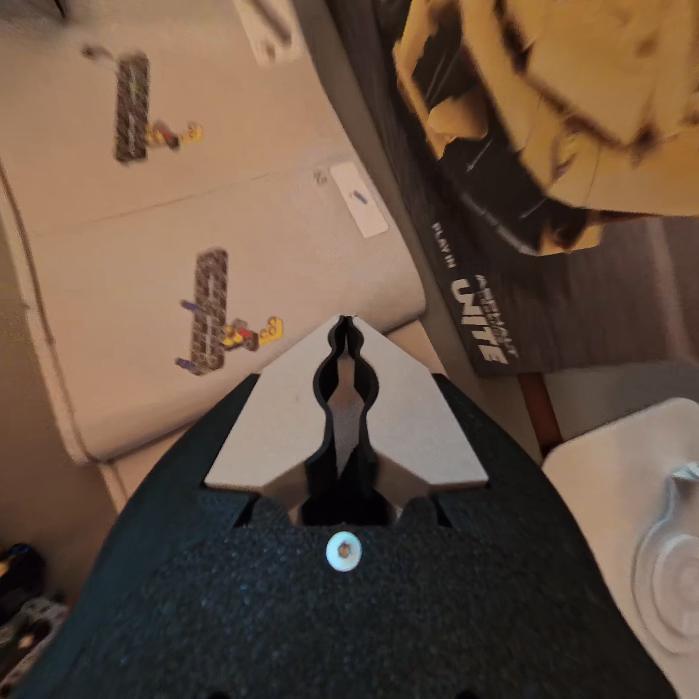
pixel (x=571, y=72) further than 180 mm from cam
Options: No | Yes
No
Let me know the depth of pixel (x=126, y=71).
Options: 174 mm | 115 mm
174 mm
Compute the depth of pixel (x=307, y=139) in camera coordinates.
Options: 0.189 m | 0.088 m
0.189 m
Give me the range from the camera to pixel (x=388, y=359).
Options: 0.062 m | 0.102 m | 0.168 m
0.102 m
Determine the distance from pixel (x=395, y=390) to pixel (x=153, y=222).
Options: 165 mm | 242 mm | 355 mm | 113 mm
165 mm
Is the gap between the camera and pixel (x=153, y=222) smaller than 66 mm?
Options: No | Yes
No
